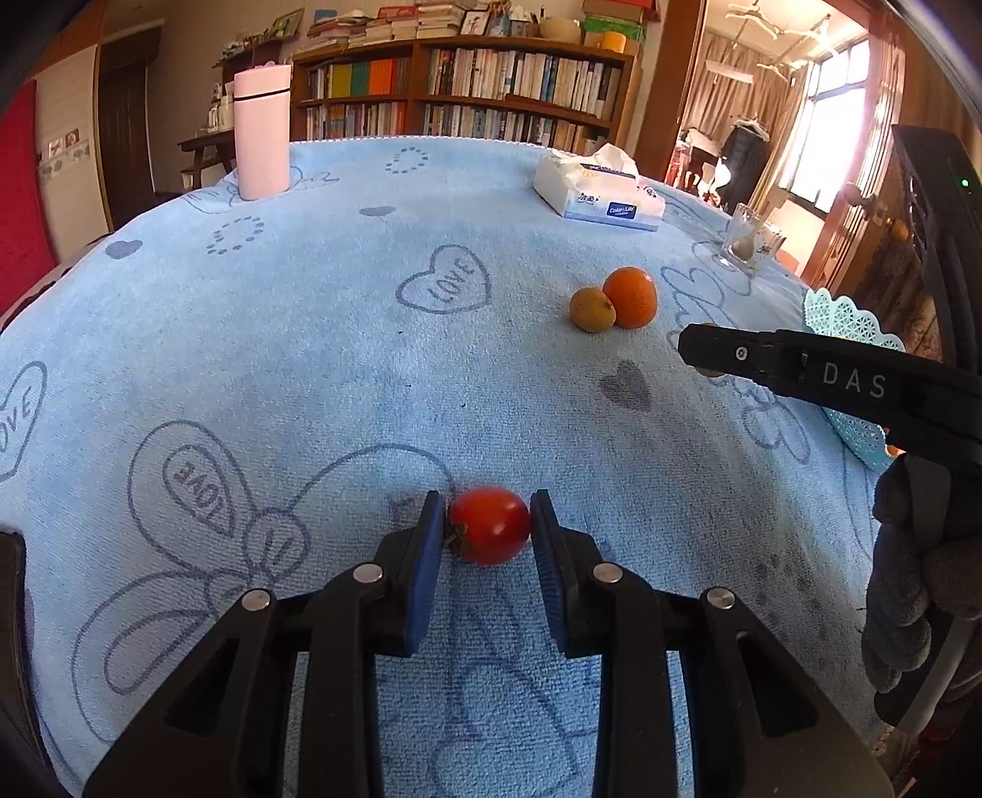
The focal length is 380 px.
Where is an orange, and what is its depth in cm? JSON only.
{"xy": [629, 286], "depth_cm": 21.1}
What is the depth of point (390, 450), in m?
0.145
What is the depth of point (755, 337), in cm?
11.5
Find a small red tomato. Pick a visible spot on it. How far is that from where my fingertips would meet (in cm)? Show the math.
Where the fingertips would meet: at (486, 503), depth ≈ 13.1 cm
Small red tomato: at (489, 519), depth ≈ 11.3 cm
Forward = object depth - fingertip depth = 11.3 - 13.1 = -1.8 cm
Right of the fingertips ≈ 0.1 cm
Down from the fingertips ≈ 0.1 cm
Total distance = √(forward² + right² + down²) = √((-1.8)² + 0.1² + 0.1²) = 1.8 cm
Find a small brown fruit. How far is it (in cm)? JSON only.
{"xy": [591, 311], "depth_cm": 20.8}
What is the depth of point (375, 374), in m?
0.171
